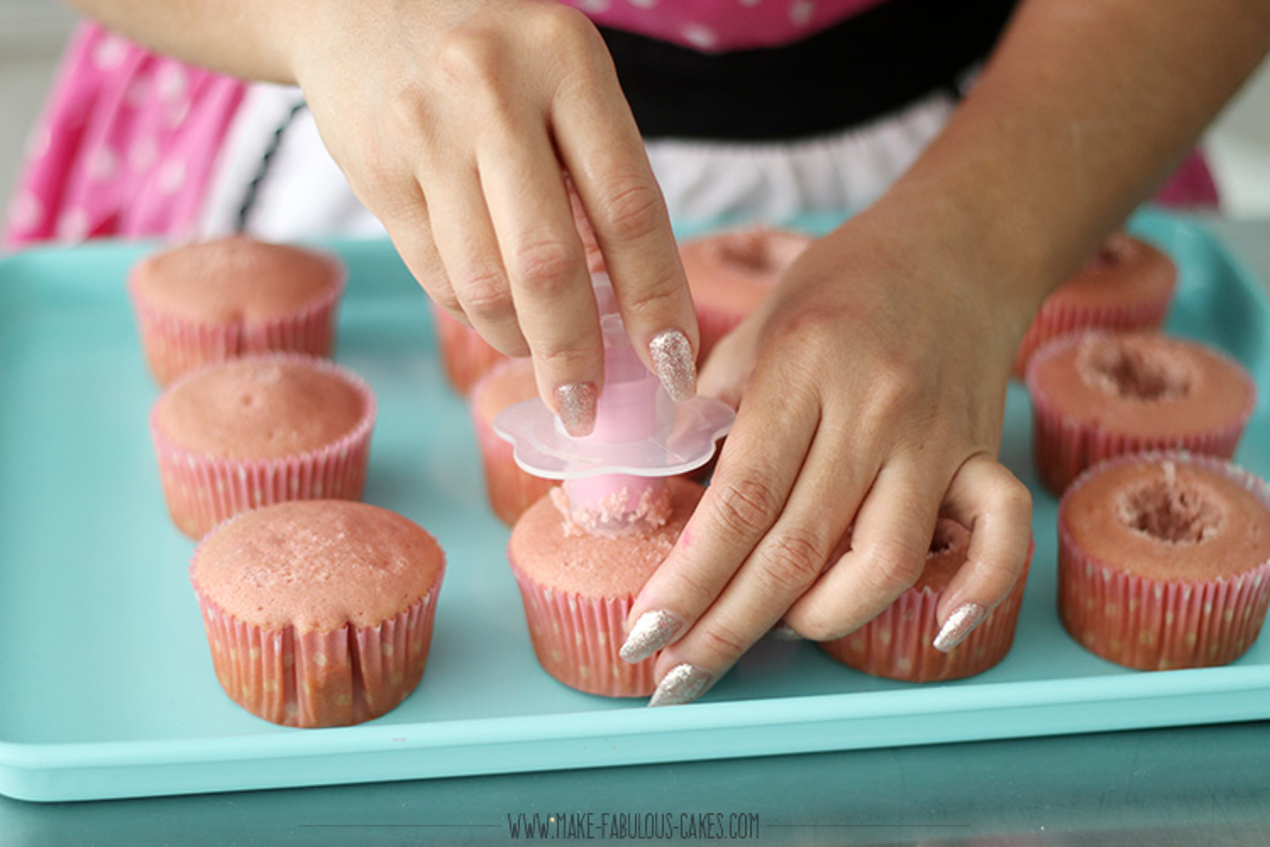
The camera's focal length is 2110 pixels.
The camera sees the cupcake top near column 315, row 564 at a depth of 56.9 cm.
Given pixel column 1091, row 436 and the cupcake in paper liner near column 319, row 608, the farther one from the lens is pixel column 1091, row 436.
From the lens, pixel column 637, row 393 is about 54.2 cm away.
